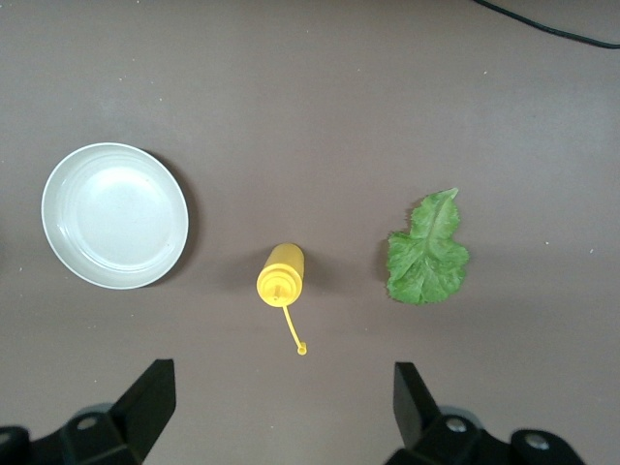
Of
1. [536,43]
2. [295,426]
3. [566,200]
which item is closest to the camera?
[536,43]

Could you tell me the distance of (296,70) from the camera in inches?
19.38

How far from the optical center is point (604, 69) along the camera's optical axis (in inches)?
19.22

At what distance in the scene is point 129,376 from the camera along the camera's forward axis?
22.27 inches

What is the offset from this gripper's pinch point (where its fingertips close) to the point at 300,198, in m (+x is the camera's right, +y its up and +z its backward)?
(-0.005, 0.110, -0.356)

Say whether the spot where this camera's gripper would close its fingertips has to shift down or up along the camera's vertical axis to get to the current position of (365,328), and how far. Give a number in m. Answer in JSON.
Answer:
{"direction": "down", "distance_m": 0.079}

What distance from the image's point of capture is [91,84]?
49.9cm

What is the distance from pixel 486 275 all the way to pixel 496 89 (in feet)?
0.835

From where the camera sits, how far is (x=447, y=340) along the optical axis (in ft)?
1.803

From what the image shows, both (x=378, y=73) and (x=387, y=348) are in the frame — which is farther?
(x=387, y=348)

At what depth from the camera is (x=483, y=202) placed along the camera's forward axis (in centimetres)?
51.7

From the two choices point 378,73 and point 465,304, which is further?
point 465,304

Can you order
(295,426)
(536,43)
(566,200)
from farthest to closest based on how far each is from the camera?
(295,426) > (566,200) > (536,43)

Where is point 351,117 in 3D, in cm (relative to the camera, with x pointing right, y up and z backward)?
(5.2, 15.6, -50.1)

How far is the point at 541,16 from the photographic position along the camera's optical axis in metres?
0.479

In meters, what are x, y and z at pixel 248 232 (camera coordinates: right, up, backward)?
(-0.090, 0.002, -0.528)

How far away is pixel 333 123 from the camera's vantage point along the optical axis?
19.79 inches

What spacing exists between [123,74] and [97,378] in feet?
1.463

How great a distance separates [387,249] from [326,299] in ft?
0.369

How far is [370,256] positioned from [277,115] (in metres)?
0.231

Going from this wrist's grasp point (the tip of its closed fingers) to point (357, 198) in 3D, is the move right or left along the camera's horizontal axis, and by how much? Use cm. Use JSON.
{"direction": "right", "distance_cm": 7.4}

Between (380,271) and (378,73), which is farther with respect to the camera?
(380,271)

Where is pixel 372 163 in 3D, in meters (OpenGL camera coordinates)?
(0.082, 0.097, -0.510)

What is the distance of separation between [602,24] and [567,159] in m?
0.172

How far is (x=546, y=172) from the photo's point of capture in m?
0.510

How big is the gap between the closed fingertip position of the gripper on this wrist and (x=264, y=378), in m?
0.434

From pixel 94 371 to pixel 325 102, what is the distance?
0.523 meters
